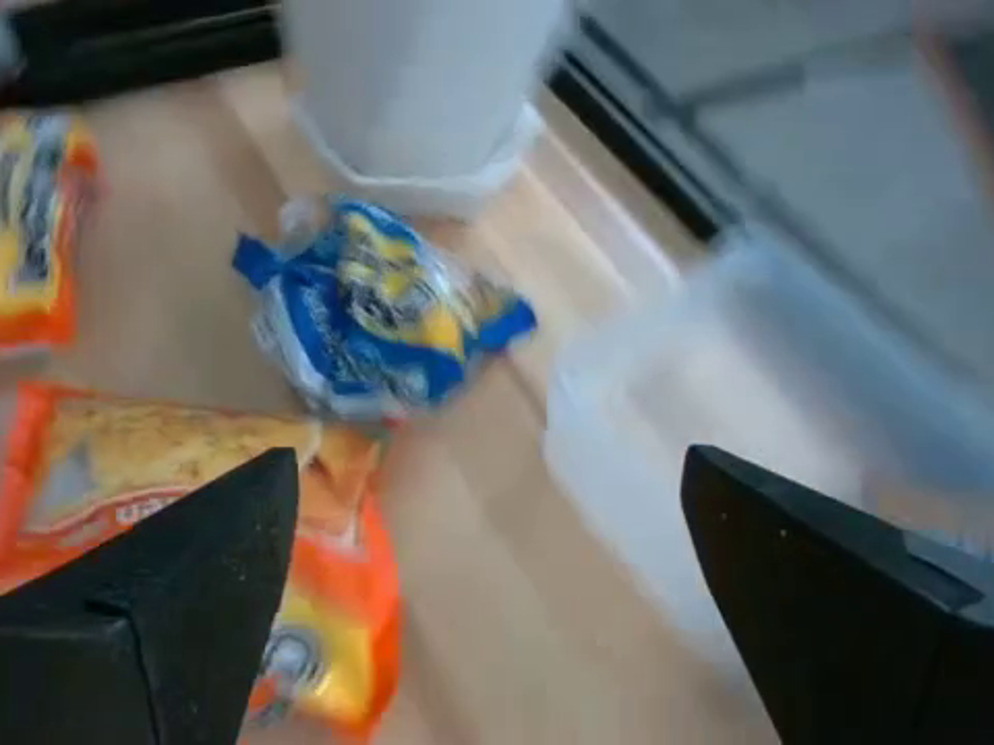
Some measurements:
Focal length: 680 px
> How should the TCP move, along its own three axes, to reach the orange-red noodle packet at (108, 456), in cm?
12.4 to the left; 5.1 down; 10.8 forward
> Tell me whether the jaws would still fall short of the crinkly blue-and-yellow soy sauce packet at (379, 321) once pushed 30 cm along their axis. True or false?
False
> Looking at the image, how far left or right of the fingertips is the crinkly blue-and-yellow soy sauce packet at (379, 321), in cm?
3.3 to the left
